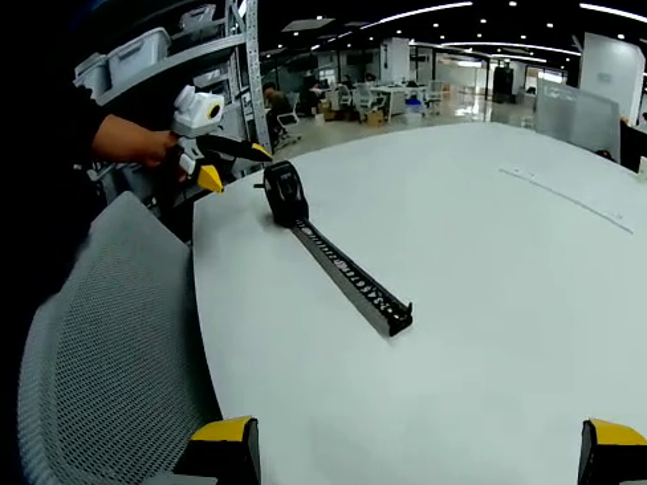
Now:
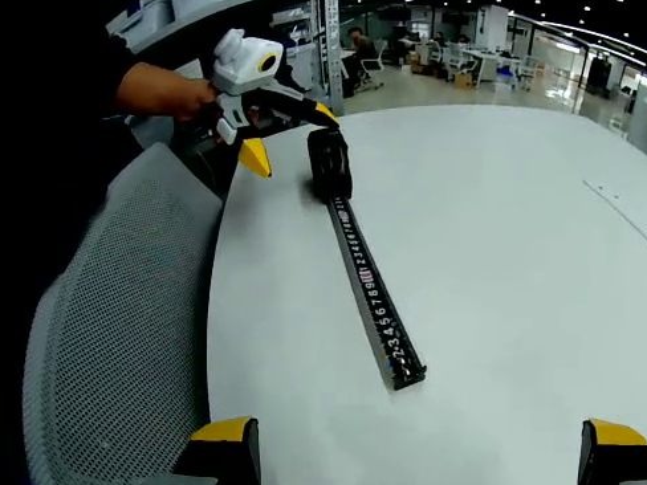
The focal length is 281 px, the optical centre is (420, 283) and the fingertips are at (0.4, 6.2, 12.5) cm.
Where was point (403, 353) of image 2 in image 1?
[389, 305]
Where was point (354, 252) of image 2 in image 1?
[325, 251]
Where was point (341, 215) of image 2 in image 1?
[304, 230]
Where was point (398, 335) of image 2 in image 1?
[380, 295]
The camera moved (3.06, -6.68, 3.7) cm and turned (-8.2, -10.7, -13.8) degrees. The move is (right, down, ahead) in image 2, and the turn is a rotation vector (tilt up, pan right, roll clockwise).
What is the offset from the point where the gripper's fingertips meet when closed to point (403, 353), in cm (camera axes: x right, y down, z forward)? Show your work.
Same point in image 1: (389, 305)
Lens distortion: small
Without the rotation = (389, 305) rotated by (8.2, 10.7, 13.8) degrees = (442, 263)
Shift in y = 263 − 353 = -90 px
Pixels from centre = 263 − 283 = -20 px
Depth = (focal length × move down − pixels from centre × move ahead) / shift = (281 × (-6.68) − (-20) × 3.7) / (-90) = (-1877.08 − (-74)) / (-90) = -1803.08 / (-90) = 20.0 cm
Right of the camera = (x − centre x) × depth / focal length = (403 − 420) × 20.0 / 281 = -1.2 cm
Down from the camera = (y − centre y) × depth / focal length = (353 − 283) × 20.0 / 281 = 5.0 cm
Offset = (right, down, depth) − fingertips = (-1.2, 5.0, 20.0) − (0.4, 6.2, 12.5) = (-1.6, -1.2, 7.5) cm
Between the fingers? no
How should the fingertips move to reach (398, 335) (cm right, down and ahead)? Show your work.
Same point in image 1: (380, 295)
Lens distortion: small
Without the rotation = (380, 295) rotated by (8.2, 10.7, 13.8) degrees = (435, 251)
Shift in y = 251 − 335 = -84 px
Pixels from centre = 251 − 283 = -32 px
Depth = (focal length × move down − pixels from centre × move ahead) / shift = (281 × (-6.68) − (-32) × 3.7) / (-84) = (-1877.08 − (-118.4)) / (-84) = -1758.68 / (-84) = 20.9 cm
Right of the camera = (x − centre x) × depth / focal length = (398 − 420) × 20.9 / 281 = -1.6 cm
Down from the camera = (y − centre y) × depth / focal length = (335 − 283) × 20.9 / 281 = 3.9 cm
Offset = (right, down, depth) − fingertips = (-1.6, 3.9, 20.9) − (0.4, 6.2, 12.5) = (-2.0, -2.3, 8.4) cm
Between the fingers? no
